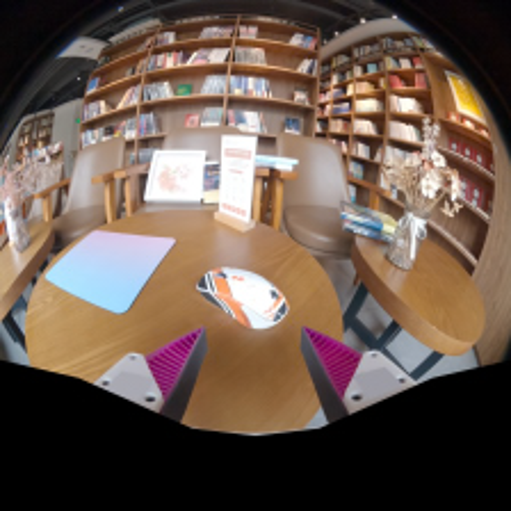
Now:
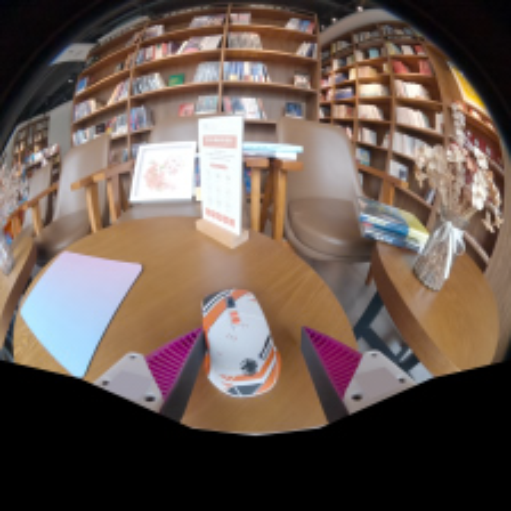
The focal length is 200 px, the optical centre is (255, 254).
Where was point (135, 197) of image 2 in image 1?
[149, 196]
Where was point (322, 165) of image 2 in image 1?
[315, 176]
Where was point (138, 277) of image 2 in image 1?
[172, 246]
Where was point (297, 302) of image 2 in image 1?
[291, 264]
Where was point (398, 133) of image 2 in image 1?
[389, 147]
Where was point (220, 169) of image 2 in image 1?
[236, 174]
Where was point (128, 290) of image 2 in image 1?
[166, 254]
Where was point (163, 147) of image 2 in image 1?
[175, 153]
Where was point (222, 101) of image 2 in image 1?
[226, 114]
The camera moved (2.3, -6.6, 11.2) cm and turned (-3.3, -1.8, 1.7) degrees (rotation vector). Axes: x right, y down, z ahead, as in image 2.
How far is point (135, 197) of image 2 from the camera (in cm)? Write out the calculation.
In image 1: (149, 196)
Lens distortion: too large to triangulate
Depth by eye ≈ 72.5 cm
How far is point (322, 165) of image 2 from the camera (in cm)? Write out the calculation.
In image 1: (315, 176)
Lens distortion: too large to triangulate
Depth by eye ≈ 88.5 cm
